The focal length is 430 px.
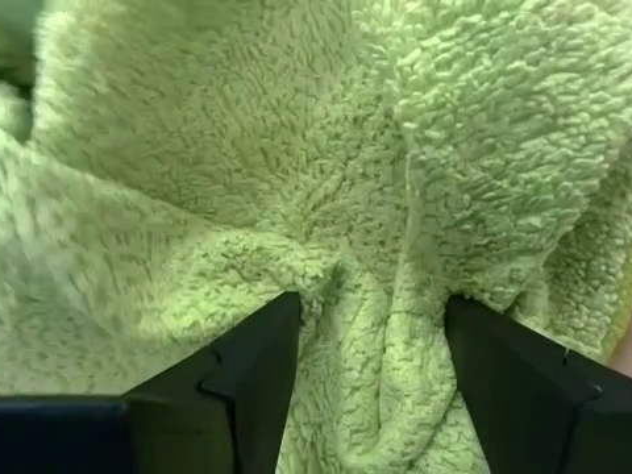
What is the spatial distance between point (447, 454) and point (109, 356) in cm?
8.6

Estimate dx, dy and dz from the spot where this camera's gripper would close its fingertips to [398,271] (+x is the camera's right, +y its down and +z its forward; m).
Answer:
(0.002, -0.012, -0.007)

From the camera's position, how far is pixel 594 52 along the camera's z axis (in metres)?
0.074

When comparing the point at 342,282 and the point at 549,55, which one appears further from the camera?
the point at 342,282

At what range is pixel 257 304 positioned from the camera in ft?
0.343

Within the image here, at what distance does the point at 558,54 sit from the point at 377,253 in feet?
0.182

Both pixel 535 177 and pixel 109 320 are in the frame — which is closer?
pixel 535 177

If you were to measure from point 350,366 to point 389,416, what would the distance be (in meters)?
0.015

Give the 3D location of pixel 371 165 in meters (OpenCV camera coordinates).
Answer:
(0.013, -0.017, 0.100)

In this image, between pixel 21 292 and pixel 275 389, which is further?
pixel 21 292

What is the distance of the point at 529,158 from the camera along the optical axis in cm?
7.9

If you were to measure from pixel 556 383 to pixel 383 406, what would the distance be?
0.157ft

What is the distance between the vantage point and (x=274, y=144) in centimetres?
10.7

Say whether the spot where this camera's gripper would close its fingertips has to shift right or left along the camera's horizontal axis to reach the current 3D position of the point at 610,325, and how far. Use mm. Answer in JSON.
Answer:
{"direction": "right", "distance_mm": 48}

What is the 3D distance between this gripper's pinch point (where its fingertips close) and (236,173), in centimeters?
5.2

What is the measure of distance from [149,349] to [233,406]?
0.059 m

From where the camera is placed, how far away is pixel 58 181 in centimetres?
9.8

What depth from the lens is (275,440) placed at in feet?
0.267

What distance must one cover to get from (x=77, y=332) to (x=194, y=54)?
0.074 m

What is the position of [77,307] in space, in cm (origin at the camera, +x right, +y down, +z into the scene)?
(-5.6, 1.7, 10.3)

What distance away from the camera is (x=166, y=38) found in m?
0.100

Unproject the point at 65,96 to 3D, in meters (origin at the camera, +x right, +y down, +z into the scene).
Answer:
(-0.055, -0.031, 0.097)

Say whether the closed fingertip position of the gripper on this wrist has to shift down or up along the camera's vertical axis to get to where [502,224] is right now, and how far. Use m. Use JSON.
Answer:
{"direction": "up", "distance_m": 0.023}

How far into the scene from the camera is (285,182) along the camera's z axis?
10.8 centimetres

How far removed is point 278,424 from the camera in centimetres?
8.3
